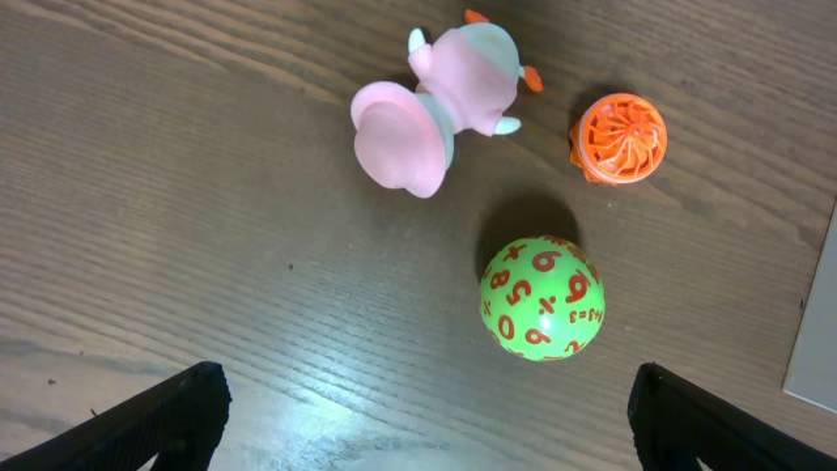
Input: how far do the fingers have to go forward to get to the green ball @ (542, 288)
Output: 10.0 centimetres
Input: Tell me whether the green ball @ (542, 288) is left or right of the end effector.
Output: right
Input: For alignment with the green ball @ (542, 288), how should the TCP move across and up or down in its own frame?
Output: right 5.8 centimetres and down 3.9 centimetres
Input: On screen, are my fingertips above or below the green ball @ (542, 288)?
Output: below
